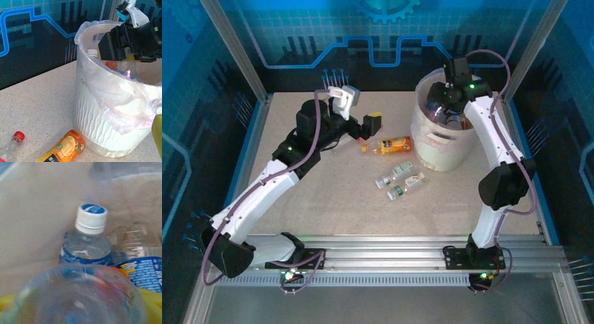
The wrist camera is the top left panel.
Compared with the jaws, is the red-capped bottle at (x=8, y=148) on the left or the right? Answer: Left
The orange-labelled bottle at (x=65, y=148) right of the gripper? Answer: No
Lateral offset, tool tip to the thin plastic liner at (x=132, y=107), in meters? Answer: 0.100 meters right
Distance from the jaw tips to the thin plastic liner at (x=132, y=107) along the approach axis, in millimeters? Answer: 140 millimeters
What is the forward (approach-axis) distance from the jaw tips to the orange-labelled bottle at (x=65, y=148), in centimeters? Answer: 19.0 centimeters
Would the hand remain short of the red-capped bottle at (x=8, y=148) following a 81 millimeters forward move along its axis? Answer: Yes
